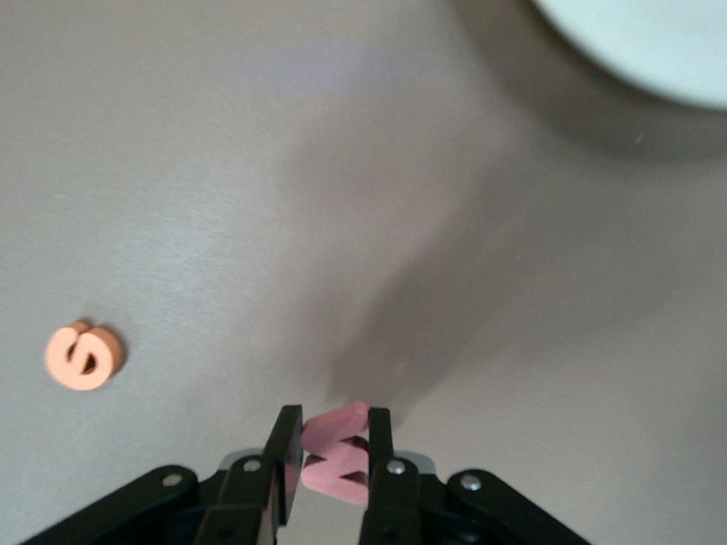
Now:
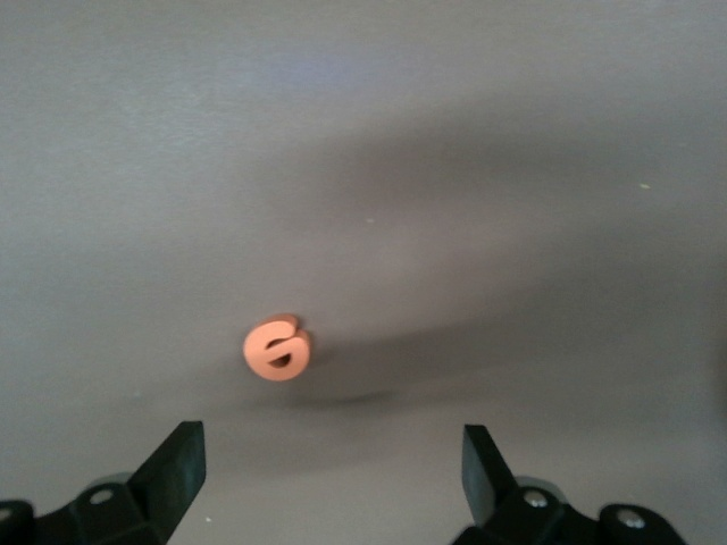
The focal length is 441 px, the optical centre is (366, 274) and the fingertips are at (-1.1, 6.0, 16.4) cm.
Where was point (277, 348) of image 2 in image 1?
[77, 351]
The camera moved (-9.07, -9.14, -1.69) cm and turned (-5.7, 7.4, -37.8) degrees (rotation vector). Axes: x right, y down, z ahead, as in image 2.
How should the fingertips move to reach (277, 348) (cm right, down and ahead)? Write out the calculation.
Same point in image 1: (77, 351)
Lens distortion: small
Corrected for the turn = (77, 351) rotated by (5.7, -7.4, 37.8) degrees = (18, 82)
Disparity in y = 82 - 348 = -266 px
Pixels from centre = 82 - 274 = -192 px
Depth = (focal length * move down - pixels from centre * move ahead) / disparity = (441 * (-9.14) - (-192) * (-1.69)) / (-266) = (-4030.74 - 324.48) / (-266) = -4355.22 / (-266) = 16.4 cm
Right of the camera = (x - centre x) * depth / focal length = (277 - 366) * 16.4 / 441 = -3.3 cm
Down from the camera = (y - centre y) * depth / focal length = (348 - 274) * 16.4 / 441 = 2.8 cm
Offset = (right, down, depth) - fingertips = (-3.3, 2.8, 16.4) - (-1.1, 6.0, 16.4) = (-2.2, -3.2, 0.0) cm
Would closing now pinch that exact spot? no
